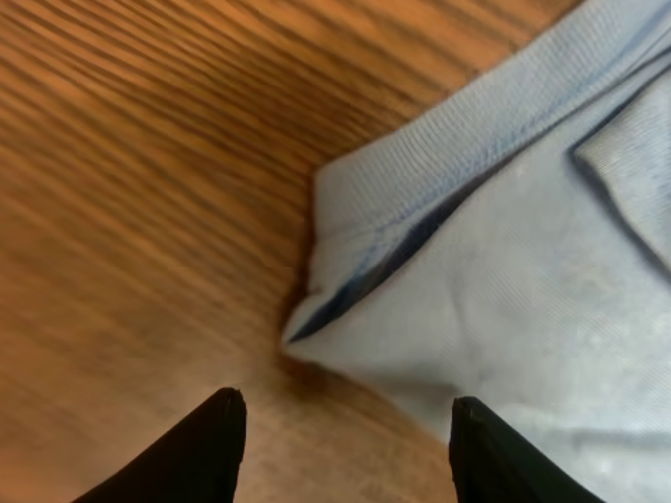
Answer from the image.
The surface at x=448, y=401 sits 115 mm from the camera.
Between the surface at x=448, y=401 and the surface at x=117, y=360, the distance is 85 mm.
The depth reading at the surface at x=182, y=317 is 117 mm.
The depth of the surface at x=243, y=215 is 113 mm.
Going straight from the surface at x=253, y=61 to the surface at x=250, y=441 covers 94 mm.
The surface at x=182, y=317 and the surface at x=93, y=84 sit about 60 mm from each other.
